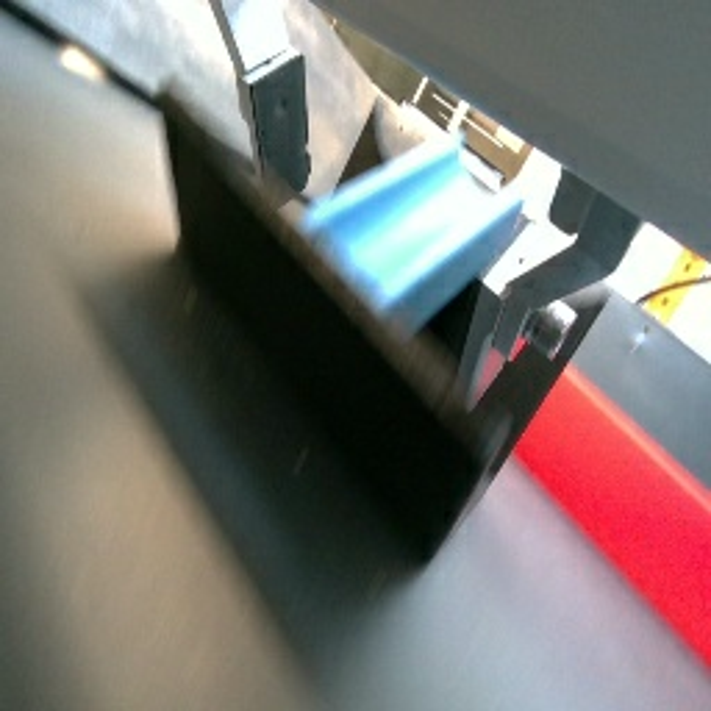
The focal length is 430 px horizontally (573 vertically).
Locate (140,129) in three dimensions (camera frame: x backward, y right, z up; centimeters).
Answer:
(-24.4, -11.7, 9.6)

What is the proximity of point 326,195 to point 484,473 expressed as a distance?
0.44 m

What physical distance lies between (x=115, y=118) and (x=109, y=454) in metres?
0.20

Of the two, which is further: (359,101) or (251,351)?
(359,101)

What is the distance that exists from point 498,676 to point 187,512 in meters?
0.08

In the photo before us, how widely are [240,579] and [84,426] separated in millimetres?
34

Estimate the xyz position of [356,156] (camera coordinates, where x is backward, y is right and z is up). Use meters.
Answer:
(-0.206, 0.004, 0.071)

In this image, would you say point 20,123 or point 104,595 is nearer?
point 104,595

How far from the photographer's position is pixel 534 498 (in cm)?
22.8

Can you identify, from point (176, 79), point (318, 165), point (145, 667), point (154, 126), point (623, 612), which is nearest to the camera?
point (145, 667)

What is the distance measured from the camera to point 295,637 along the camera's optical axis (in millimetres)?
73

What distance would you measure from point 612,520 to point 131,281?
0.818 ft

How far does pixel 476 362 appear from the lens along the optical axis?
118 millimetres

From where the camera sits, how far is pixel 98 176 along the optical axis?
0.515ft

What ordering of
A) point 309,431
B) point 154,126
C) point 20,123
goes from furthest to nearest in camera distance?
point 154,126, point 20,123, point 309,431

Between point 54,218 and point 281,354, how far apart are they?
68 mm

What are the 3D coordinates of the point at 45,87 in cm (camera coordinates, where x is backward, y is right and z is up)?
(-18.8, -13.2, 8.8)

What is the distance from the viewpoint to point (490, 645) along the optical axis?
10.7 centimetres

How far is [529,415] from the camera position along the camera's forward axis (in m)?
0.17

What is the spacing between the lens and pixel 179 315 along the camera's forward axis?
124mm

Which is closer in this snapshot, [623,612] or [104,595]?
[104,595]

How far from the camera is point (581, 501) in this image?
0.24 meters

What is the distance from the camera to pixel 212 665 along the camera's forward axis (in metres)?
0.06
